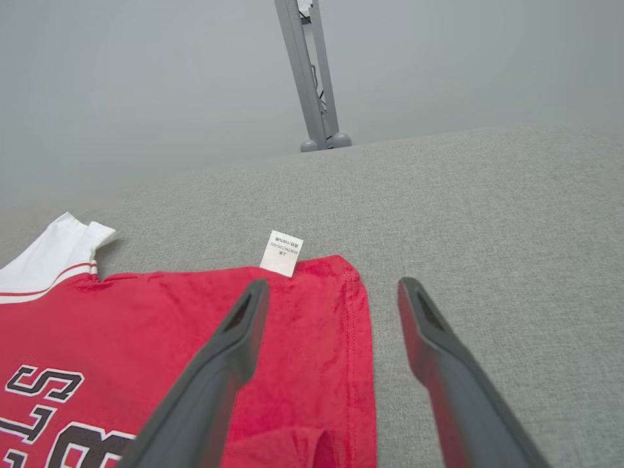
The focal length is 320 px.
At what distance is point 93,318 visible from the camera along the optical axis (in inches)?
10.70

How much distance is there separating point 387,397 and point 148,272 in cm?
24.0

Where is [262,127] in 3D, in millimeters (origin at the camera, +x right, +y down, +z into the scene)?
(-106, -230, 696)

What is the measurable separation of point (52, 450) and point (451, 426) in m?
0.27

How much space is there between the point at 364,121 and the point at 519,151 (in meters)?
0.39

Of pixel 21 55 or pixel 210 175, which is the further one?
pixel 21 55

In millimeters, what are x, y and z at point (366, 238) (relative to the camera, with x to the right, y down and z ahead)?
(47, 4, 281)

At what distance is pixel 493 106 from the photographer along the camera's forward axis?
0.63 metres

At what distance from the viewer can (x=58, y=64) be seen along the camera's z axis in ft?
2.05

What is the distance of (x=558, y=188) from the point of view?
0.937 feet

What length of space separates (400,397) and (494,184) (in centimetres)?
22.5

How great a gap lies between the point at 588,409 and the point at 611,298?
83 millimetres

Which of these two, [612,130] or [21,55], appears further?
[21,55]

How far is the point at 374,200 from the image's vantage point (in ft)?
1.05

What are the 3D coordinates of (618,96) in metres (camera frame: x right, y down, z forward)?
(0.602, -0.271, 0.581)

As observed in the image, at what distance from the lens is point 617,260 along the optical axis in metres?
0.22

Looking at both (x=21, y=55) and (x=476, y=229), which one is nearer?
(x=476, y=229)

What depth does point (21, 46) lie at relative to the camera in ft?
1.98

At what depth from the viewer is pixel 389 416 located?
18.3 centimetres

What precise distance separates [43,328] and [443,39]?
0.69 m

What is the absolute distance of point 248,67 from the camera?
0.61 metres

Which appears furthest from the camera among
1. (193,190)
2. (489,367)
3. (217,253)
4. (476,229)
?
(193,190)

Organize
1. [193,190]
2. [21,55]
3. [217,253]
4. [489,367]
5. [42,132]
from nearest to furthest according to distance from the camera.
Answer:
[489,367], [217,253], [193,190], [21,55], [42,132]
